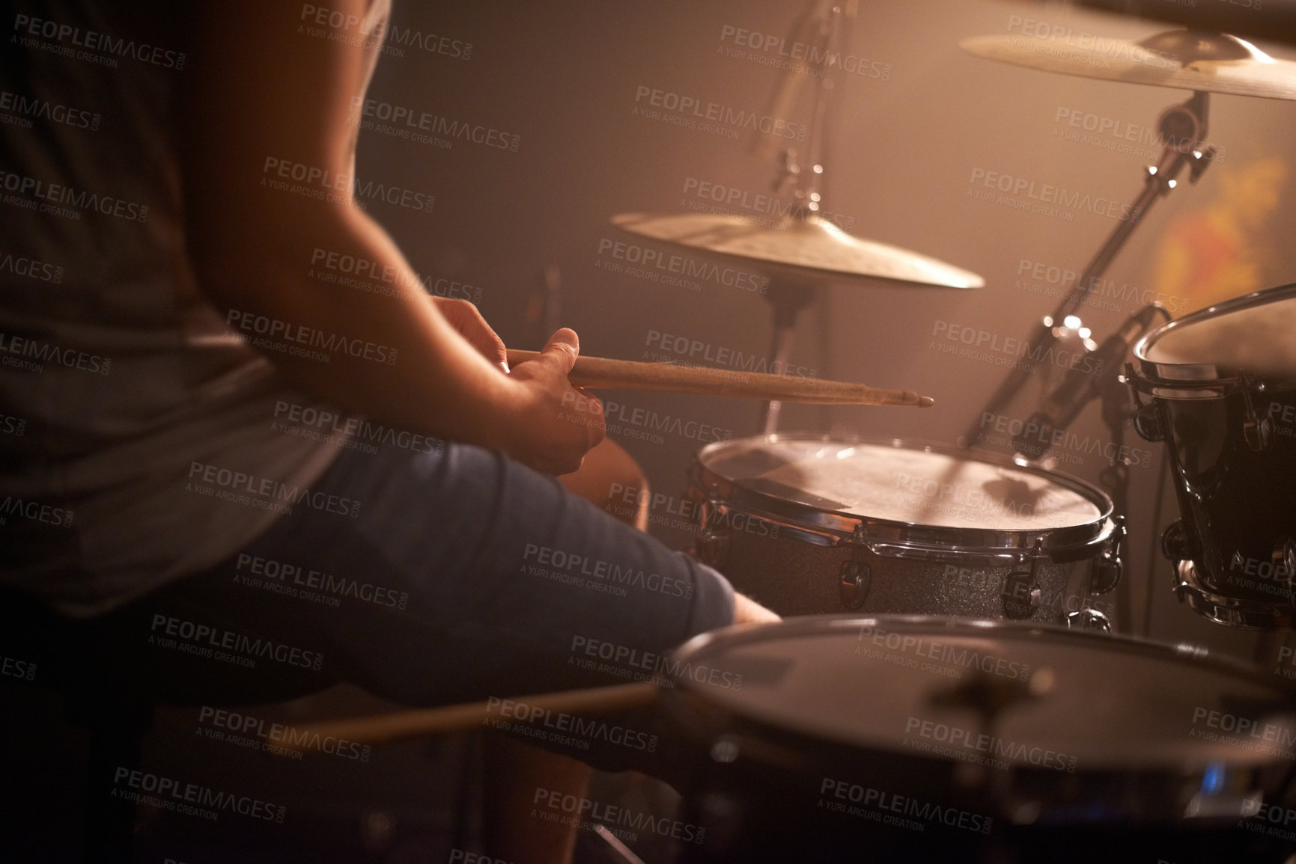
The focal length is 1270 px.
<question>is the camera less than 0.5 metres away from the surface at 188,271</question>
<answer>No</answer>
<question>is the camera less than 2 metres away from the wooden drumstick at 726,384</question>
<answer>Yes</answer>
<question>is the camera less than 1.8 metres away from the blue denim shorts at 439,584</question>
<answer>Yes</answer>
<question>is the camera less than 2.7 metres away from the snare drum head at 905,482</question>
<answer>Yes</answer>
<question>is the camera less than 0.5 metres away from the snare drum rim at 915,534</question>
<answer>No</answer>
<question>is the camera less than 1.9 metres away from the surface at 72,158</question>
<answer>Yes</answer>
